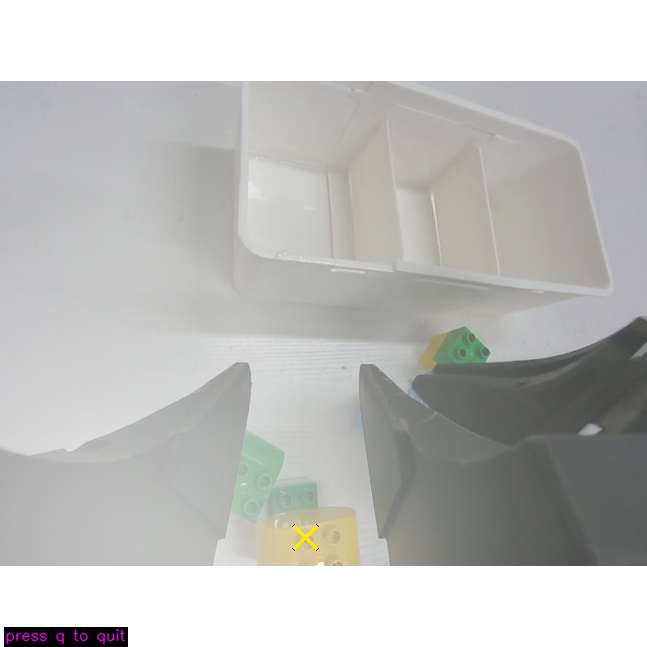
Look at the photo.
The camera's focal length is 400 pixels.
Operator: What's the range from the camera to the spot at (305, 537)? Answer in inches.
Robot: 8.5
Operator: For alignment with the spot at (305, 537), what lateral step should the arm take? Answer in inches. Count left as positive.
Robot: 0.2
